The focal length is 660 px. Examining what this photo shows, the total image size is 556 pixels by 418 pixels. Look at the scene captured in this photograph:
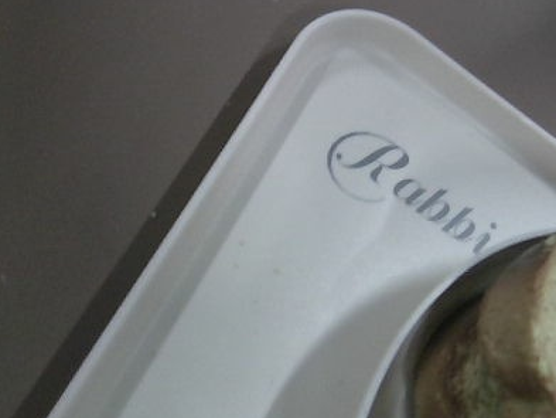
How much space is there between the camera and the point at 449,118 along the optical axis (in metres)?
0.238

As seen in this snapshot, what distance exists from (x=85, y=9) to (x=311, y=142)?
0.080 metres

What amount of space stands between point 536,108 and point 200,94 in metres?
0.140

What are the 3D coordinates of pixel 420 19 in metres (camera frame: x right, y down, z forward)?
(0.055, -0.074, 0.252)

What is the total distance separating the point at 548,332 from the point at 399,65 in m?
0.112

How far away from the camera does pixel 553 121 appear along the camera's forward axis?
0.262 meters

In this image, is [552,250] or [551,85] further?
[551,85]

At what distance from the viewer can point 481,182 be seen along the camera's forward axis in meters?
0.235

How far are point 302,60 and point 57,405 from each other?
12.6 cm

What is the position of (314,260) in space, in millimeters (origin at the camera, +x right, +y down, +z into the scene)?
(11, 16, 200)

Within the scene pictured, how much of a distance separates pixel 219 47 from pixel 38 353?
4.27 inches

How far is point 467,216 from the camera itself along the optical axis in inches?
8.95

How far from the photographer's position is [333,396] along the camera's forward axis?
18.9 cm

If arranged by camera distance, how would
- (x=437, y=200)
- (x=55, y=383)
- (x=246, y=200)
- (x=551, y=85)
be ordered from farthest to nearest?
(x=551, y=85), (x=437, y=200), (x=246, y=200), (x=55, y=383)

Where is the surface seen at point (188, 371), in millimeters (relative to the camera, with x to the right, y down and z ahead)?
(-24, 43, 176)

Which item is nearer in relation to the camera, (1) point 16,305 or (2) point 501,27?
(1) point 16,305

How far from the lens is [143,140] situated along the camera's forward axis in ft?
0.640

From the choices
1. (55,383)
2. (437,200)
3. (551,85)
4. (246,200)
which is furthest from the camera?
(551,85)

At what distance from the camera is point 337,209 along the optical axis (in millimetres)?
209

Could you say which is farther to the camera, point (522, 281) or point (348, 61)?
point (348, 61)

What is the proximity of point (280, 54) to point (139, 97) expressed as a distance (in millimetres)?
52

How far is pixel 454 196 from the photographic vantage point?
0.228 meters

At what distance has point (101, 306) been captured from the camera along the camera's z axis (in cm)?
17.6
